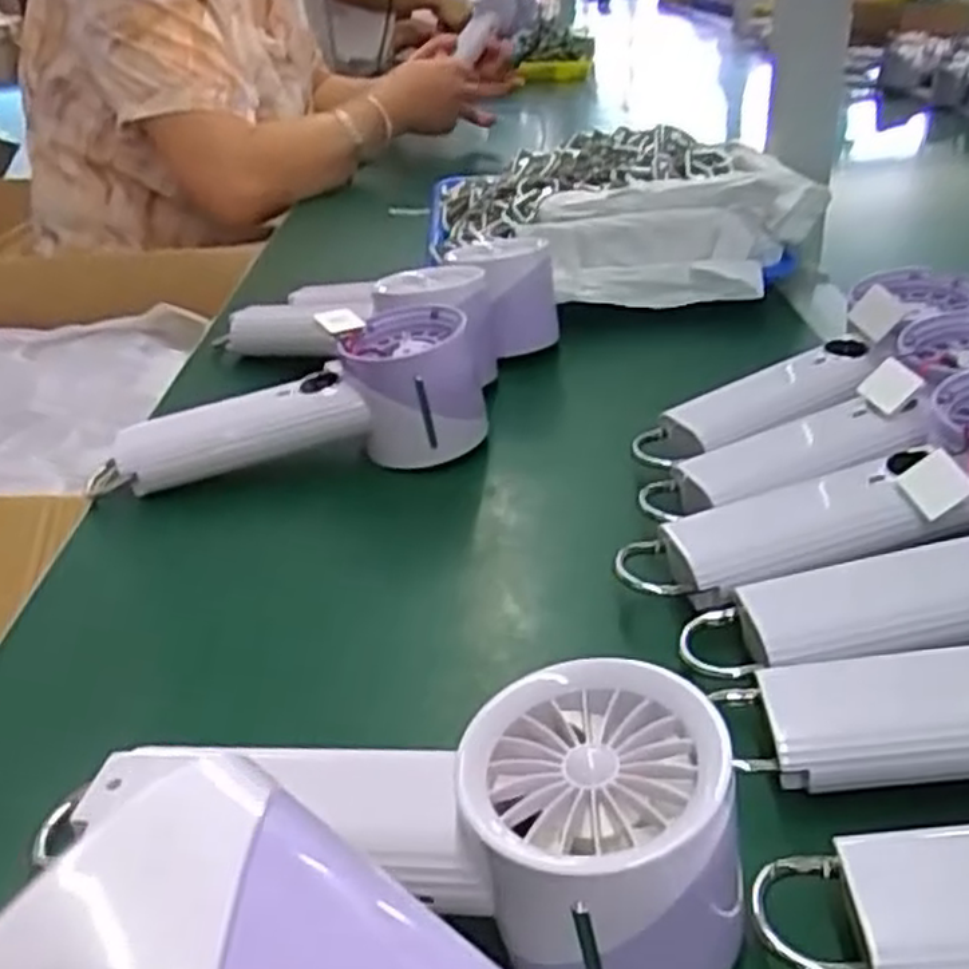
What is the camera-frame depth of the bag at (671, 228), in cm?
62.7
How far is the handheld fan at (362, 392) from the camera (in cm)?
48.2
